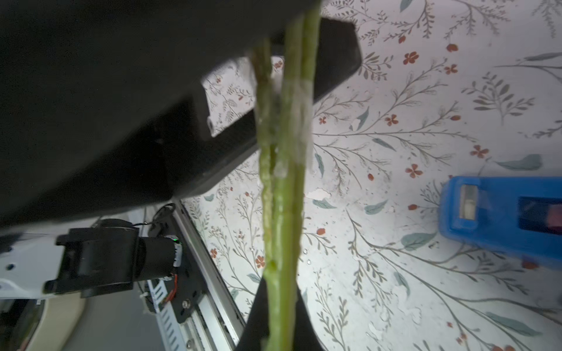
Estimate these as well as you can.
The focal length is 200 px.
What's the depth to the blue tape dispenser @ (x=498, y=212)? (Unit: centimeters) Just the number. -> 14.8
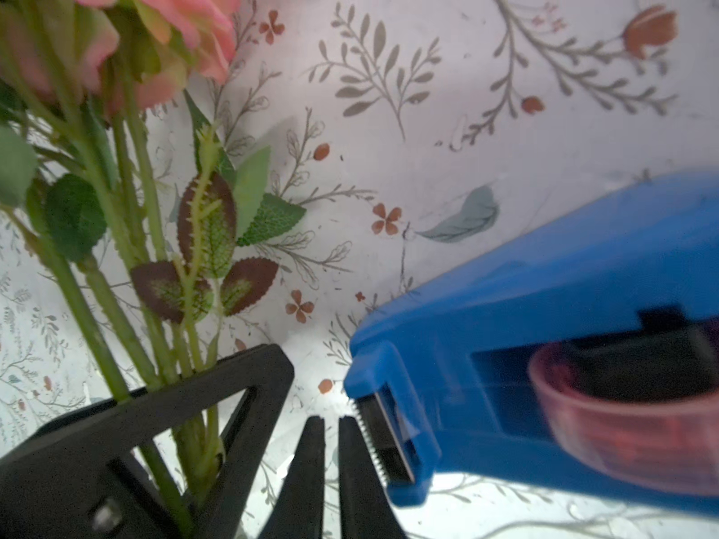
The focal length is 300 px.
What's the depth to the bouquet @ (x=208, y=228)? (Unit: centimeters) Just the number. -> 10.1
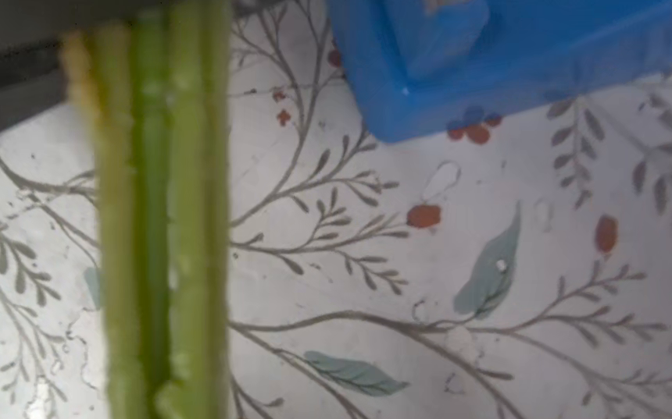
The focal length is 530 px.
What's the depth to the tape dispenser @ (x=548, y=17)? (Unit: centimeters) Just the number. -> 12.7
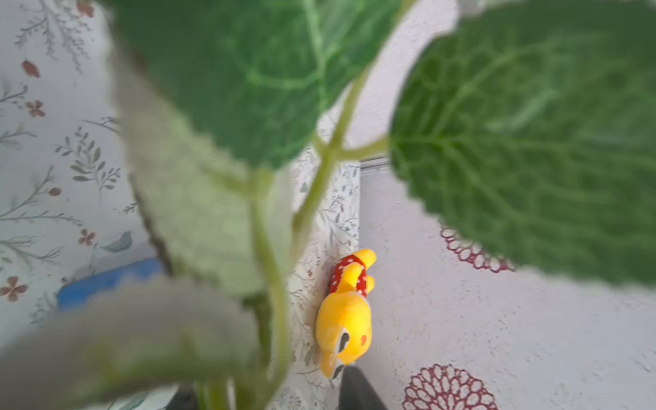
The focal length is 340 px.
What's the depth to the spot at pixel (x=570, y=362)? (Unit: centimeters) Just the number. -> 62.7
